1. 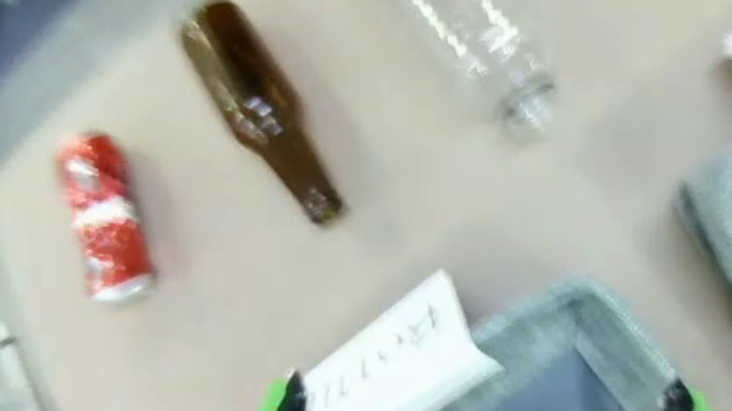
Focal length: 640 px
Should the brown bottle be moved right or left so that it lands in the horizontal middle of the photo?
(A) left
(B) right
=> B
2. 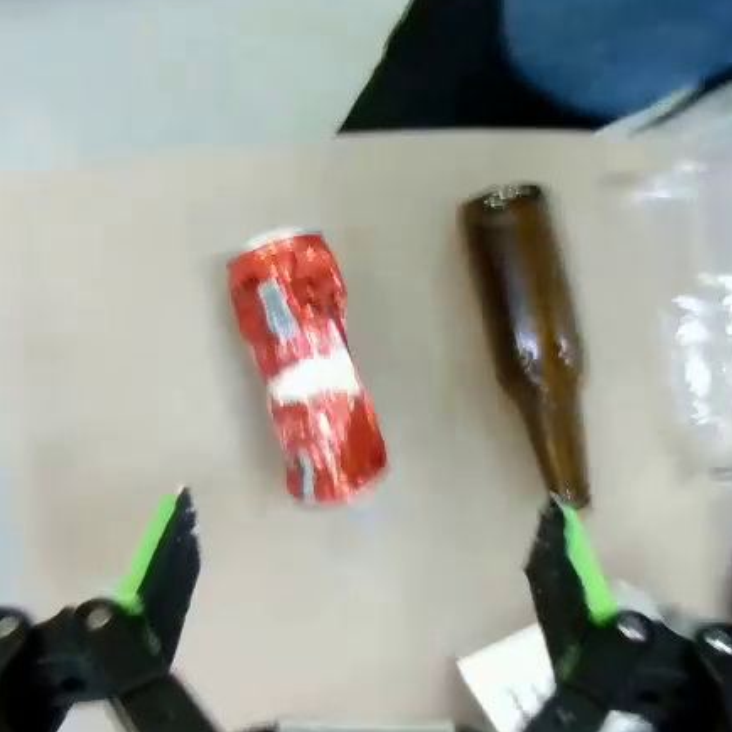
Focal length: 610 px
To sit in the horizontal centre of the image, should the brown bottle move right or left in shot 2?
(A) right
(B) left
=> B
